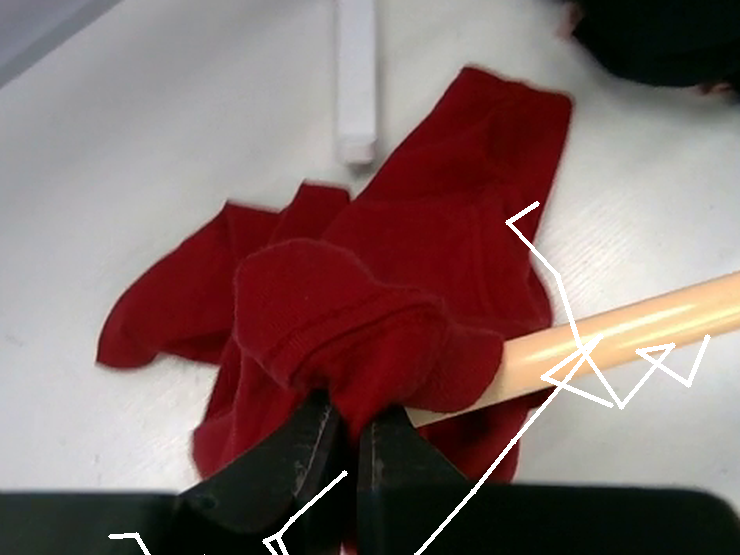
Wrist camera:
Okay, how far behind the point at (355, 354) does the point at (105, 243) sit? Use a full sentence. The additional distance from the camera to the point at (105, 243), beyond the point at (355, 354), is 35.9cm.
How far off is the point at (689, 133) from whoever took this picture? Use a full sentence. The distance between the lens and the point at (689, 133) is 47.0cm.
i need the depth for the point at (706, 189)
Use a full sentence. The camera is separated from the point at (706, 189) by 45.7cm.
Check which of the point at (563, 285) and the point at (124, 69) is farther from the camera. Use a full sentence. Between the point at (563, 285) and the point at (124, 69), the one lying at greater depth is the point at (124, 69).
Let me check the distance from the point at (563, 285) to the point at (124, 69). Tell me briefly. Straight-line distance, the point at (563, 285) to the point at (124, 69): 39.7cm.
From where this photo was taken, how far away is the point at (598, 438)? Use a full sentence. The point at (598, 438) is at a depth of 41.4cm.
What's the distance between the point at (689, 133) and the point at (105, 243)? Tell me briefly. Straight-line distance, the point at (689, 133) to the point at (105, 243): 45.8cm.
